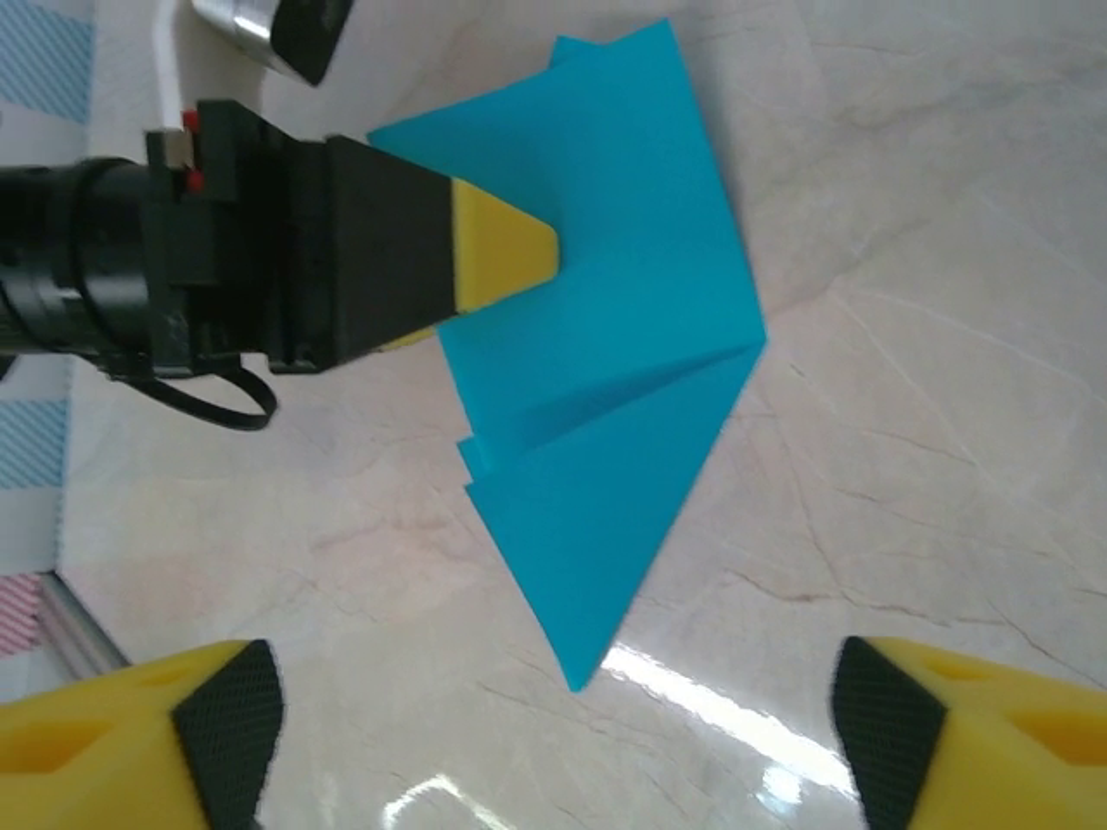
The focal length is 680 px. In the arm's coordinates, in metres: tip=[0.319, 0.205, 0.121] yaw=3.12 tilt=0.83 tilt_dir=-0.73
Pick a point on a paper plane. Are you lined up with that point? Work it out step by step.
Paper plane: at (597, 372)
Where the gripper would land if lowered straight down: (827, 563)
Error right in the picture ≈ -0.063 m
Error up in the picture ≈ 0.055 m
Picture right, in the arm's axes = (cos(yaw), sin(yaw)) = (cos(3.12), sin(3.12)) = (-1.000, 0.022)
Picture up, in the arm's axes = (-sin(yaw), cos(yaw)) = (-0.022, -1.000)
Move = error right × picture right + error up × picture up = -0.063 × (-1.000, 0.022) + 0.055 × (-0.022, -1.000) = (0.062, -0.056) m
New position = tip + move = (0.319, 0.205) + (0.062, -0.056) = (0.381, 0.149) m
Length of the move = √(0.062² + (-0.056)²) = 0.084 m
Lined up (within 0.02 m)? 0.084 ≥ 0.02, so no
